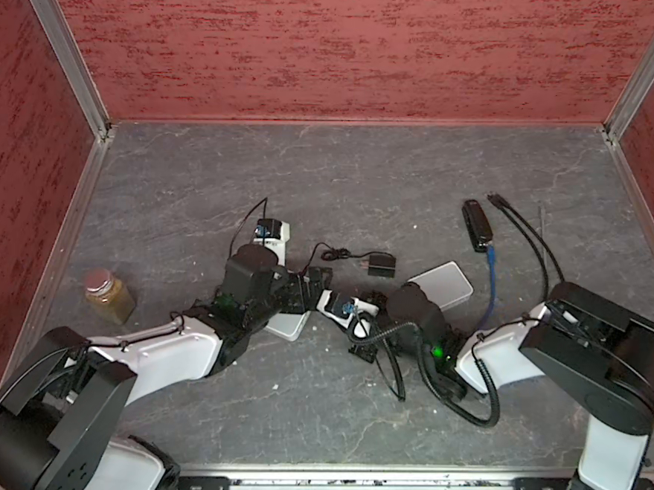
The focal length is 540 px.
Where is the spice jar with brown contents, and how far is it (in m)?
(114, 295), 0.870 m
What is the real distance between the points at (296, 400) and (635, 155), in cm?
91.6
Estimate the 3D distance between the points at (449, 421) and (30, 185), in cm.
84.0
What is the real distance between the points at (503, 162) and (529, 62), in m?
0.220
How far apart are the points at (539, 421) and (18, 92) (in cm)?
103.5
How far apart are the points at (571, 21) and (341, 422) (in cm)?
85.9
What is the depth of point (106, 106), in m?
1.244
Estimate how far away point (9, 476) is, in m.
0.432
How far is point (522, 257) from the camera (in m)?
1.017
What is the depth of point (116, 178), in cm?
114.9
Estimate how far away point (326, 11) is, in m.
1.037
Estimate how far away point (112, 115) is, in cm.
126.7
